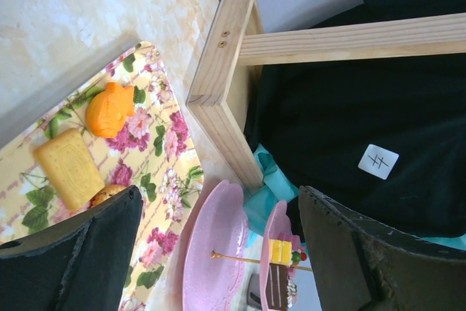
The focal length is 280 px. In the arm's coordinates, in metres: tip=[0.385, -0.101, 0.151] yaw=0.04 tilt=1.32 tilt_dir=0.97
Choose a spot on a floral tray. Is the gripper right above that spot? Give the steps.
Floral tray: at (147, 159)
Going straight down, the gripper lands at: (59, 184)
Error right in the picture ≈ 0.108 m
Error up in the picture ≈ 0.019 m
Picture right, in the arm's axes = (cos(yaw), sin(yaw)) = (cos(0.04), sin(0.04)) = (0.999, 0.040)
Picture up, in the arm's axes = (-sin(yaw), cos(yaw)) = (-0.040, 0.999)
Move = error right * picture right + error up * picture up = 0.108 * (0.999, 0.040) + 0.019 * (-0.040, 0.999) = (0.107, 0.023) m
Target = tip + move = (0.385, -0.101) + (0.107, 0.023) = (0.492, -0.078) m
Distance to move = sqrt(0.107^2 + 0.023^2) = 0.109 m
Lined up (within 0.02 m)? 0.109 >= 0.02, so no
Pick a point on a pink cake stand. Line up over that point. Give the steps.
Pink cake stand: at (213, 275)
Going straight down, the gripper lands at: (59, 184)
Error right in the picture ≈ 0.310 m
Error up in the picture ≈ -0.183 m
Picture right, in the arm's axes = (cos(yaw), sin(yaw)) = (cos(0.04), sin(0.04)) = (0.999, 0.040)
Picture up, in the arm's axes = (-sin(yaw), cos(yaw)) = (-0.040, 0.999)
Move = error right * picture right + error up * picture up = 0.310 * (0.999, 0.040) + (-0.183) * (-0.040, 0.999) = (0.317, -0.170) m
Target = tip + move = (0.385, -0.101) + (0.317, -0.170) = (0.702, -0.271) m
Distance to move = sqrt(0.317^2 + (-0.170)^2) = 0.360 m
Lined up to begin with (within 0.02 m)? 0.360 >= 0.02, so no
